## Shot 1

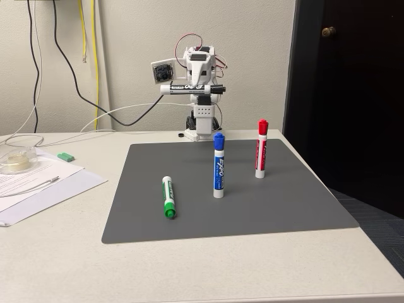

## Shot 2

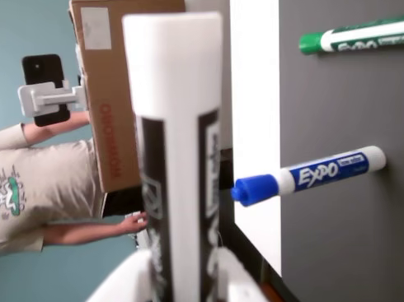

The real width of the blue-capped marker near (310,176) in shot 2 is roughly 15 mm.
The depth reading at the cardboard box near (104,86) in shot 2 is 587 mm.
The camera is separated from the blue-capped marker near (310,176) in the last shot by 186 mm.
